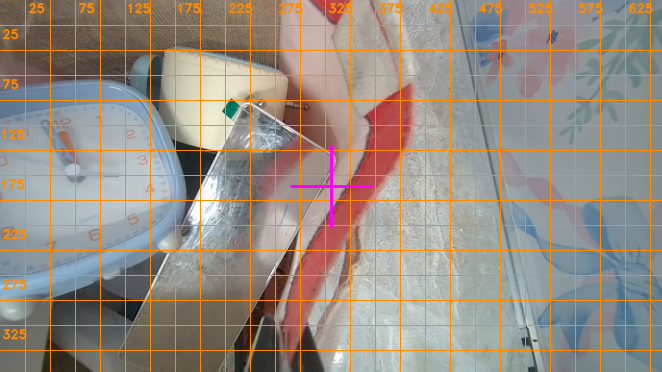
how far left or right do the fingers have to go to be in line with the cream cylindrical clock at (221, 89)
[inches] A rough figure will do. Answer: 2 in left
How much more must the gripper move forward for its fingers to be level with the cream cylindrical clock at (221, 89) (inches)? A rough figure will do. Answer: 4 in
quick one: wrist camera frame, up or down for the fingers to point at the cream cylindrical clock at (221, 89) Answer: Up
